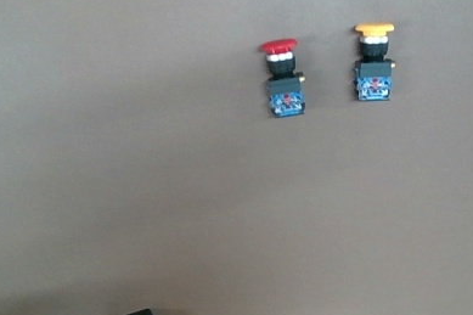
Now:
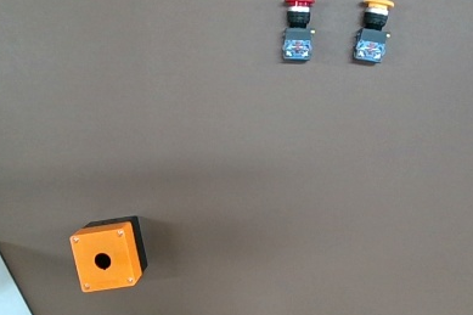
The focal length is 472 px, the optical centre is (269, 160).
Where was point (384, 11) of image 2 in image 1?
[383, 39]
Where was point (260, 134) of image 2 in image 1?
[264, 200]
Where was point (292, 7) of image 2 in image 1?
[272, 57]
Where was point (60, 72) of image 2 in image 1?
[24, 176]
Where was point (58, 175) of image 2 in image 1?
[54, 283]
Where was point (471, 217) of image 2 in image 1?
out of view
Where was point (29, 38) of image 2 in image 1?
out of view
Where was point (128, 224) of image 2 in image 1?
out of view
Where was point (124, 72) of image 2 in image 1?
[95, 162]
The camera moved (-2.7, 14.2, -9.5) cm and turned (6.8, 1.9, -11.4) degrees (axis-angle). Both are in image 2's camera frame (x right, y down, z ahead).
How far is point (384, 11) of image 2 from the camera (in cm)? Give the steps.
Same point in image 1: (383, 39)
Lens distortion: small
Corrected for the turn = (383, 39) rotated by (-6.8, -1.9, 11.4) degrees = (380, 120)
Shift in y = 120 − 11 = 109 px
Pixels from centre = 120 − 160 = -40 px
Depth = (focal length × move down − pixels from centre × move ahead) ÷ shift = (472 × 14.2 − (-40) × (-9.5)) ÷ 109 = (6702.4 − 380) ÷ 109 = 6322.4 ÷ 109 = 58.0 cm
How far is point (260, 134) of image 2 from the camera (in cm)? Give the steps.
Same point in image 1: (264, 200)
Lens distortion: small
Corrected for the turn = (264, 200) rotated by (-6.8, -1.9, 11.4) degrees = (235, 254)
Shift in y = 254 − 134 = 120 px
Pixels from centre = 254 − 160 = 94 px
Depth = (focal length × move down − pixels from centre × move ahead) ÷ shift = (472 × 14.2 − 94 × (-9.5)) ÷ 120 = (6702.4 − (-893)) ÷ 120 = 7595.4 ÷ 120 = 63.3 cm
